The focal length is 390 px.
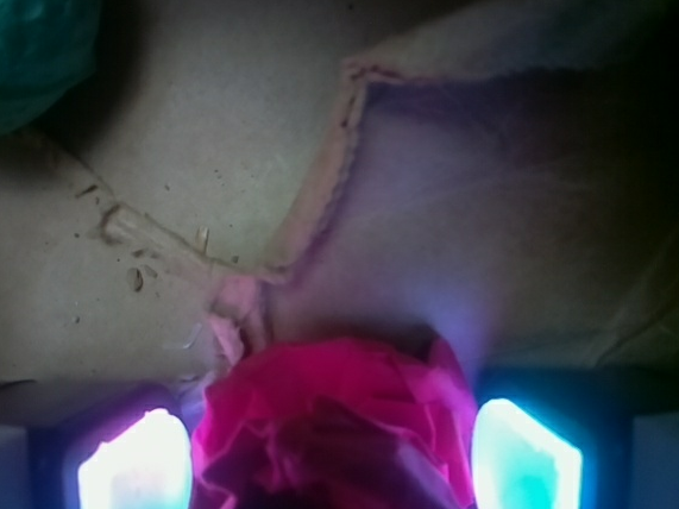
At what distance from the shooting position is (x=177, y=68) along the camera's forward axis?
0.060 meters

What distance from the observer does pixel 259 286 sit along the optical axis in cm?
6.2

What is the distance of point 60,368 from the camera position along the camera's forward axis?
0.062 meters

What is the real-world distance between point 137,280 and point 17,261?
0.072 feet

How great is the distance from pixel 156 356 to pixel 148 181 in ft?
0.095

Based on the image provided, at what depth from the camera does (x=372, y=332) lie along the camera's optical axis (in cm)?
6.2

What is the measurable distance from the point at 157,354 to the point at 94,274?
17 millimetres

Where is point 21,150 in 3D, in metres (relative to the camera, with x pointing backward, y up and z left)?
(-0.060, 0.018, 0.053)

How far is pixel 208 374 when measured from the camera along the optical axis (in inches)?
2.51

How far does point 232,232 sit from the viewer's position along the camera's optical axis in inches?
2.44

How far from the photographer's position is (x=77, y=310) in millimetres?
62

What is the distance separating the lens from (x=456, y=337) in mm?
63

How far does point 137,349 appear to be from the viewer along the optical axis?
0.063 m

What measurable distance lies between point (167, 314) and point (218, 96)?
1.42 inches

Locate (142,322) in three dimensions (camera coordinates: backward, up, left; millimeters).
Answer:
(-63, -11, 33)

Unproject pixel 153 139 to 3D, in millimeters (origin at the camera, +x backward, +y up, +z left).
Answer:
(-61, 18, 29)

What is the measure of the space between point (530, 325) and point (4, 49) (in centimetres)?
7.9

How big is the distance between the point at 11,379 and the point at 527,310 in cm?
8.9
